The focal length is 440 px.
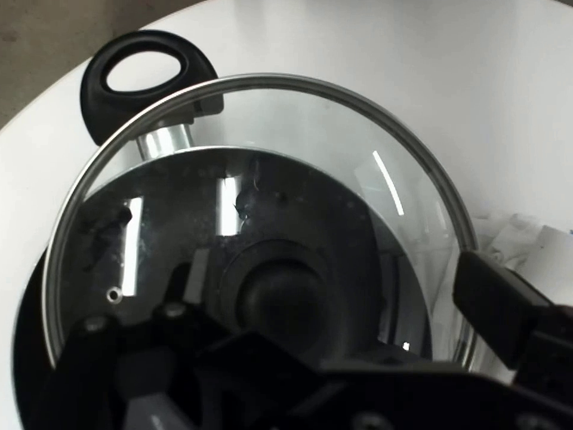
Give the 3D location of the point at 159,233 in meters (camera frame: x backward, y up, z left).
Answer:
(-0.234, -0.010, 0.069)

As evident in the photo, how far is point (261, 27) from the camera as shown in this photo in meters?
0.366

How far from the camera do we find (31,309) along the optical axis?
24.6 cm

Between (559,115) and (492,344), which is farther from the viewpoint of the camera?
(559,115)

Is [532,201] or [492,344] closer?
[492,344]

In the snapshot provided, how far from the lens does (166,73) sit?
1.158 feet

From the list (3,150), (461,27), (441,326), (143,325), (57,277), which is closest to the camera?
(143,325)

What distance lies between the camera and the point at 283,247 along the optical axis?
0.743 feet

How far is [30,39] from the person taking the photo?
1.021 m

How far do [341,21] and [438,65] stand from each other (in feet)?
0.301

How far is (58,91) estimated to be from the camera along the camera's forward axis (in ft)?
1.128

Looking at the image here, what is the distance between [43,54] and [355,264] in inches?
42.56

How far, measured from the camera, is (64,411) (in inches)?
3.16

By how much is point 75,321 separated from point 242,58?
24.4 centimetres

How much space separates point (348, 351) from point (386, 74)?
0.248 m

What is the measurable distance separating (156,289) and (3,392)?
221 mm

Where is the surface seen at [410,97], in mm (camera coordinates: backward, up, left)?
(-385, 100, -105)

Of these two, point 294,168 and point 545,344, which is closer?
point 545,344

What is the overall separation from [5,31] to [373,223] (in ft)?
3.753

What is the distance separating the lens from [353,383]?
9.1cm

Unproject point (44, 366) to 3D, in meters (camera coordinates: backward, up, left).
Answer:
(-0.240, -0.087, 0.138)

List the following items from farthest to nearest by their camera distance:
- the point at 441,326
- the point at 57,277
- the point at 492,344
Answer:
the point at 441,326, the point at 57,277, the point at 492,344

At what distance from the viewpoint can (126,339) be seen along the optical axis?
0.104 meters
